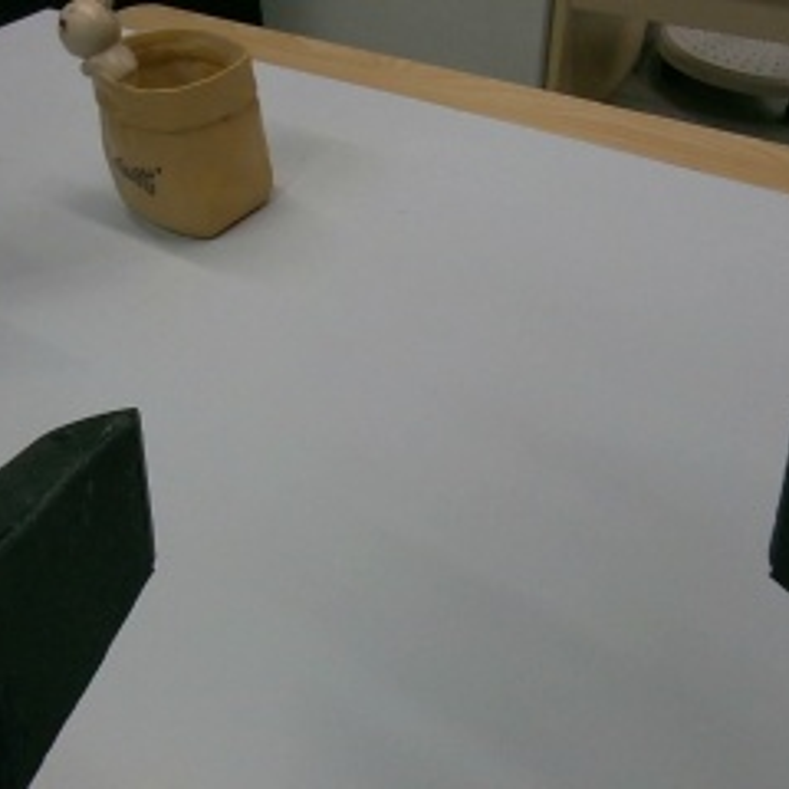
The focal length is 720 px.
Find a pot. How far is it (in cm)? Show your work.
Position in the image: (185, 136)
Edge pixels: (107, 147), (262, 117)
Apparent span = sqrt((262 - 107)^2 + (147 - 117)^2) = 158 px
True span ≈ 7.5 cm
Depth = focal length * true span / apparent span = 720 * 7.5 / 158 = 34.2 cm
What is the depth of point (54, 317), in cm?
32.1
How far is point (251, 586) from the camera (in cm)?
22.5
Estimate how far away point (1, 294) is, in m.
0.336
